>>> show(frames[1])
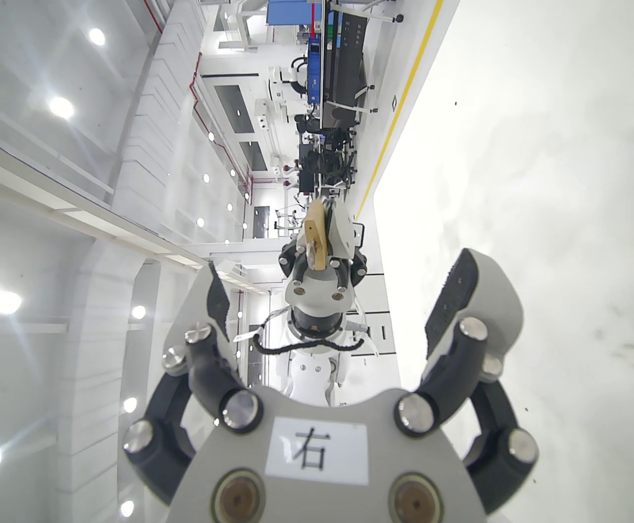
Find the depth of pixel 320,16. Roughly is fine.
2.4 m.
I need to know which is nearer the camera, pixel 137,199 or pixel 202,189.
Pixel 137,199.
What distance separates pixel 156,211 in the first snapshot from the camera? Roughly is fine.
3.9 m.
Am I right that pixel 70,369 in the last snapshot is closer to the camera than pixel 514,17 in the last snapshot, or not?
No.
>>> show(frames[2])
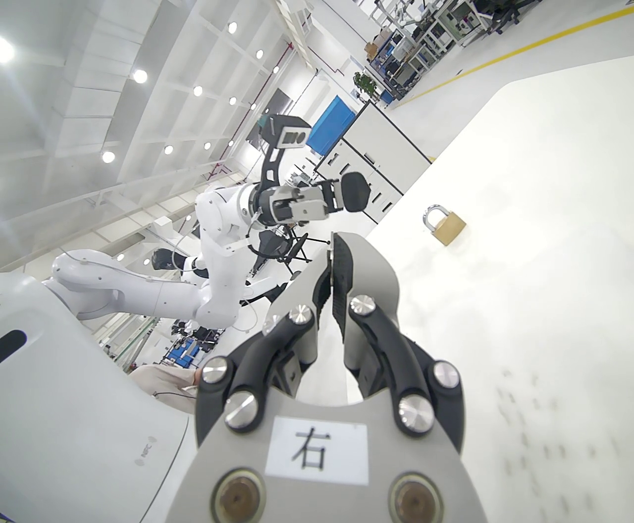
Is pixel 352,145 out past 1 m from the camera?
Yes.
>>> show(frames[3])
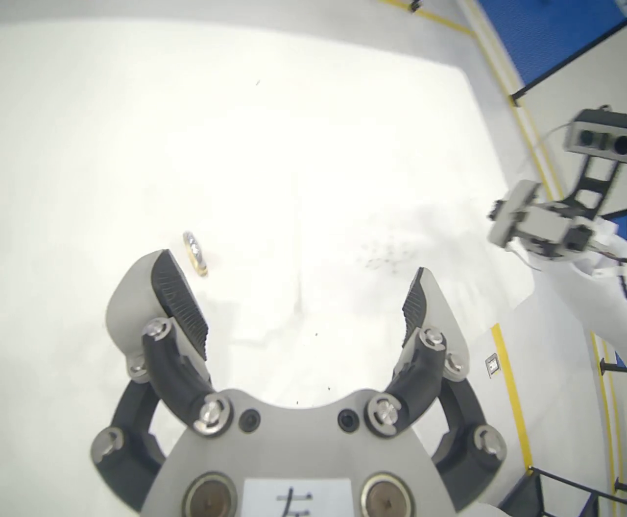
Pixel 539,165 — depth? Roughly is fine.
2.1 m.
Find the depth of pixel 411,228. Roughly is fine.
0.4 m.
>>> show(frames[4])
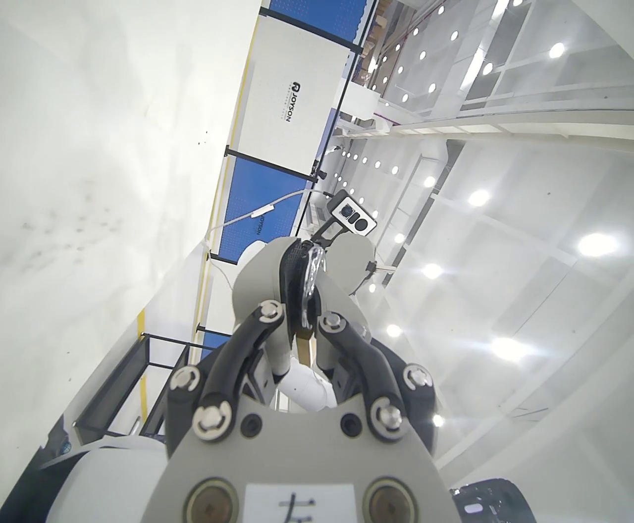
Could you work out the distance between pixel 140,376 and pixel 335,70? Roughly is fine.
3.4 m.
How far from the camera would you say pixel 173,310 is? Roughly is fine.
2.8 m.
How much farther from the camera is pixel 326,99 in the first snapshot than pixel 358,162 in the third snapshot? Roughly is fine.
2.7 m.
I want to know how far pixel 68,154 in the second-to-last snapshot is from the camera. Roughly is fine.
0.2 m.
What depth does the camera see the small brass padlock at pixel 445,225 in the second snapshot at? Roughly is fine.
0.3 m.
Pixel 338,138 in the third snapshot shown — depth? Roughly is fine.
0.4 m.
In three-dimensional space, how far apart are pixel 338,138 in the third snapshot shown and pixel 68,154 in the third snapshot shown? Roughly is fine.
0.3 m.
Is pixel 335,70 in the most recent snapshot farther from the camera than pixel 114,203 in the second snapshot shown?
No.
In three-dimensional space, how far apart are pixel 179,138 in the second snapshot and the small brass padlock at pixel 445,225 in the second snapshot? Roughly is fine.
5.8 m.
